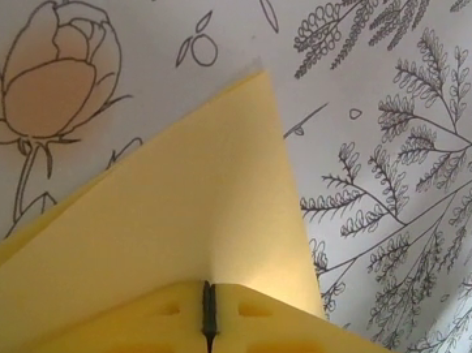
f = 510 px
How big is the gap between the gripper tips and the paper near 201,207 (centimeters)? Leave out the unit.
2.0
